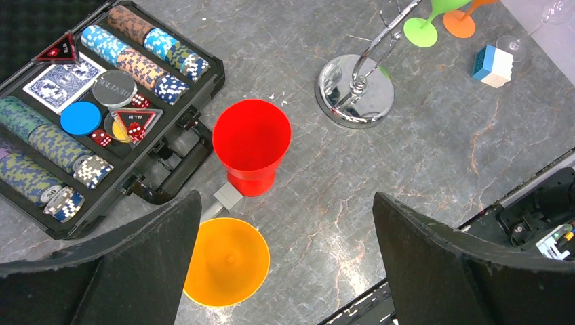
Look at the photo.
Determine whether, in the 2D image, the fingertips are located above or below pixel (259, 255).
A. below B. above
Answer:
B
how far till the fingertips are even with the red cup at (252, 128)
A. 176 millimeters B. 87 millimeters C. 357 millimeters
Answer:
A
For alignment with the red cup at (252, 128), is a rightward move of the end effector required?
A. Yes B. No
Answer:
B
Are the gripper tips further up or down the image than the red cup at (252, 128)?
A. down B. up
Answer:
A
